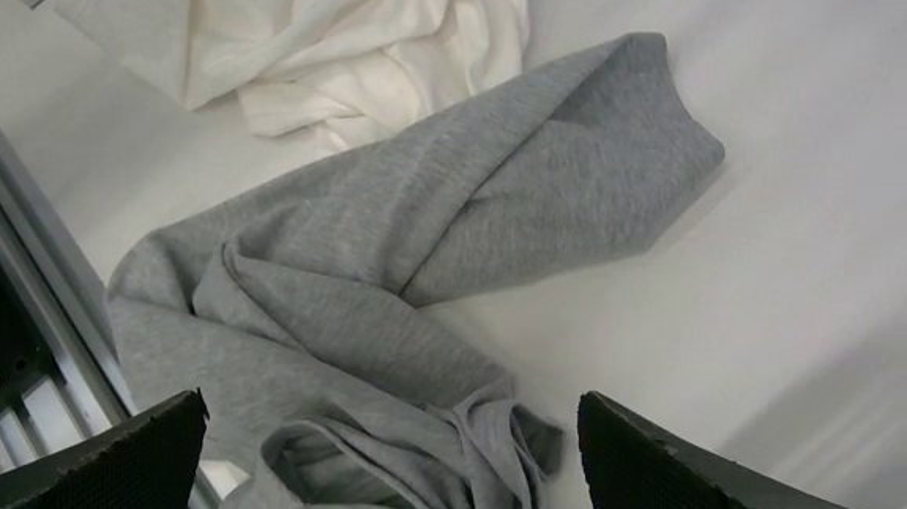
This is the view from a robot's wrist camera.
Prompt: With the grey cloth at (390, 448) as the fixed target, is the white cloth at (350, 37) moved down or up in the image?
Response: Down.

Prompt: How should the gripper move laterally to back off from the white cloth at (350, 37): to the right or to the left?
Response: Right.

